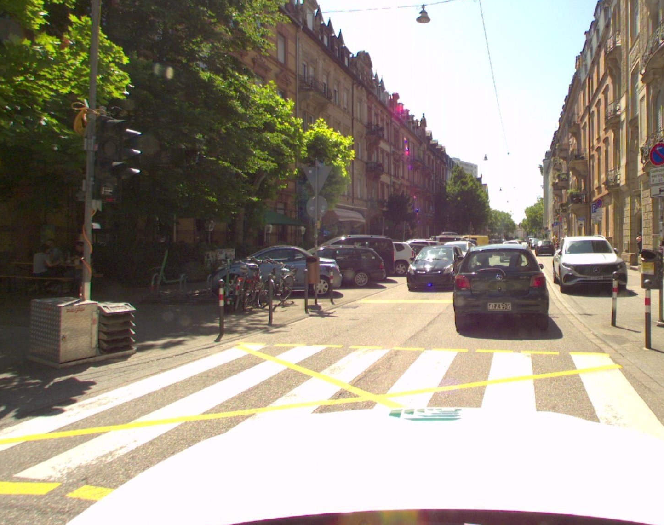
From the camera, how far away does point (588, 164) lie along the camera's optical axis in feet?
104

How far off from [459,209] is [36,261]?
5949 cm

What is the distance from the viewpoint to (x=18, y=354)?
7.15 m

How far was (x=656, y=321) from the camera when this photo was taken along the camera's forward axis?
709 centimetres

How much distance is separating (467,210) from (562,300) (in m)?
61.7

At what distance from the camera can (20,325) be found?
928 cm

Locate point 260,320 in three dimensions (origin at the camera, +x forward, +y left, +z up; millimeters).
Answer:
(9756, 1346, -1151)

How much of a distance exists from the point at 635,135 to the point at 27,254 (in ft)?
80.2

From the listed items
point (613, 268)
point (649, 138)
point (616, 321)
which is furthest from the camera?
point (649, 138)

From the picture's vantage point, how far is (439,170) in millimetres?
75474

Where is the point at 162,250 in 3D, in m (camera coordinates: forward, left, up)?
(15.33, 5.09, 0.42)

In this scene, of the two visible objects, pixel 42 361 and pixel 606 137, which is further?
pixel 606 137

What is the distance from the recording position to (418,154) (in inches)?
2413

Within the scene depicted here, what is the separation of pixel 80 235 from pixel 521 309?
15.7m

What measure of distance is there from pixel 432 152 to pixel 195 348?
66.2 metres

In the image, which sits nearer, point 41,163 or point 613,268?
point 613,268

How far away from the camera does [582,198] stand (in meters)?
32.4

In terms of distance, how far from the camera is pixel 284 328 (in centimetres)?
890

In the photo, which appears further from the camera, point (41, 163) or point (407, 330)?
point (41, 163)

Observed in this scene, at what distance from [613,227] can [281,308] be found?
72.9ft

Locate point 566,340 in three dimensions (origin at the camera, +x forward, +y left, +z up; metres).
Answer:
(6.14, -3.50, -1.16)

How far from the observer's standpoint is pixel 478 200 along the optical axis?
6725 cm

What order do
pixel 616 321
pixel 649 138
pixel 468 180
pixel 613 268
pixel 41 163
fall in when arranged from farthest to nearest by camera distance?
pixel 468 180, pixel 649 138, pixel 41 163, pixel 613 268, pixel 616 321
